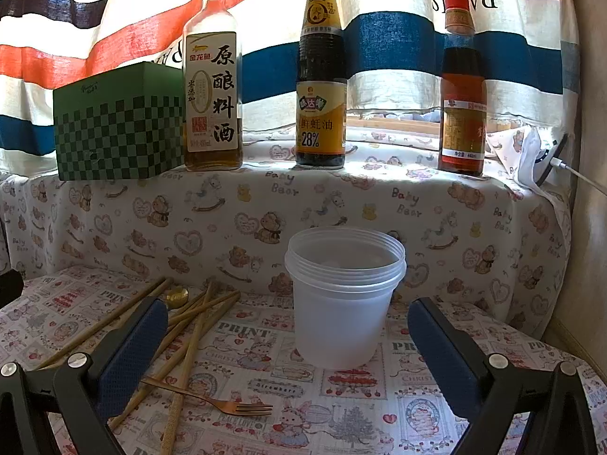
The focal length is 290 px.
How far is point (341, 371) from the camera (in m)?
0.22
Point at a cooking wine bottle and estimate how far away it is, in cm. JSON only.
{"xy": [214, 82], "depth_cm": 28.8}
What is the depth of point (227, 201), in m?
0.31
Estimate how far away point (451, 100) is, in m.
0.29
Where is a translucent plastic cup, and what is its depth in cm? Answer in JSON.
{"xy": [343, 298], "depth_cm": 19.1}
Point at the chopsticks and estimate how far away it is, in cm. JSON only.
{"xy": [193, 340], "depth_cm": 24.5}
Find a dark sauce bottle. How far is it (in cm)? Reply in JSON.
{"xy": [320, 82], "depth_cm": 29.3}
